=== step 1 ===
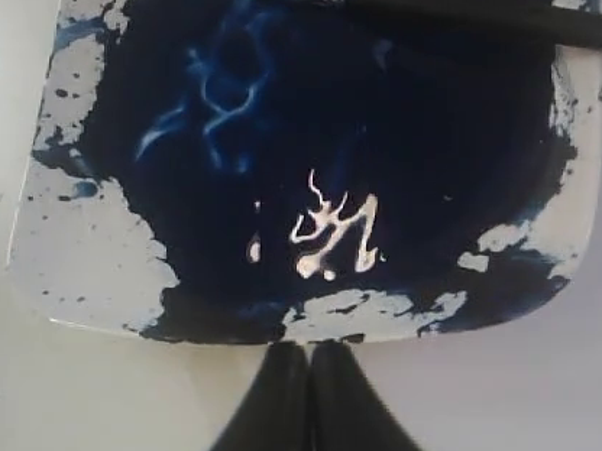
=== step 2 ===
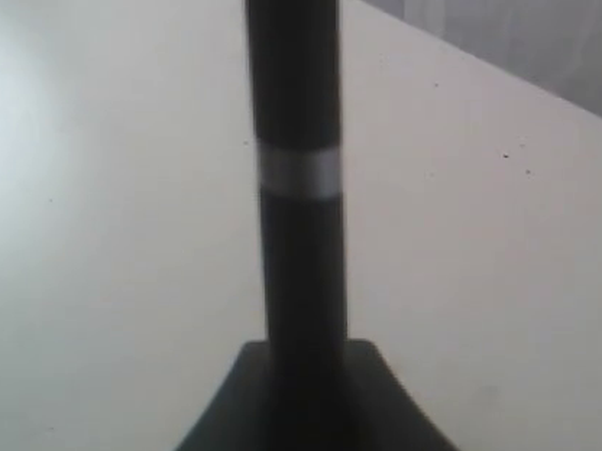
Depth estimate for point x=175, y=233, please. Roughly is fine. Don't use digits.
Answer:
four hundred seventy-five millimetres
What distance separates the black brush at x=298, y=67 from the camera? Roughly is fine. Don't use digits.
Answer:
eighty millimetres
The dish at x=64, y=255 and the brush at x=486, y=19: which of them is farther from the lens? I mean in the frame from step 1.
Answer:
the dish
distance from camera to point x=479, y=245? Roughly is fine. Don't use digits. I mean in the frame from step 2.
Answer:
four hundred thirty-nine millimetres
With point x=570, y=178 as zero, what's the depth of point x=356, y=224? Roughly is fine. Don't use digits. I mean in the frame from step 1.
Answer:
forty-three millimetres
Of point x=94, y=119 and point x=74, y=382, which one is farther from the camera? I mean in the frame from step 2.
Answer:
point x=94, y=119
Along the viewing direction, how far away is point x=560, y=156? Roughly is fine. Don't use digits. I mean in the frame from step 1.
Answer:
two hundred twenty-eight millimetres
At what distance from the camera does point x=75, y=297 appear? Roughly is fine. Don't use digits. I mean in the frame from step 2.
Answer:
four hundred forty-two millimetres
